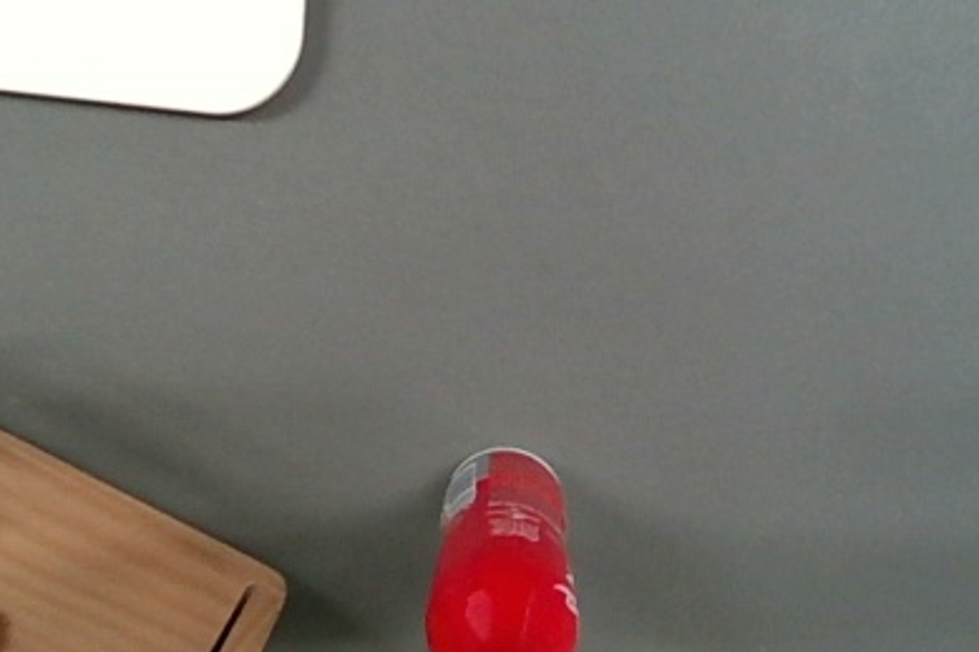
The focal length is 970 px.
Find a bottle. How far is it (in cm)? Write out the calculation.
Pixel: (504, 618)
Opposite edges: (429, 634), (577, 634)
Size in the image = 577 − 429 = 148 px
True size ≈ 4.8 cm
Distance = focal length × true size ÷ size in the image = 970 × 4.8 ÷ 148 = 31.5 cm
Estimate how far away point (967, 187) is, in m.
0.394
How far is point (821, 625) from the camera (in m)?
0.443
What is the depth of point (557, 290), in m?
0.407
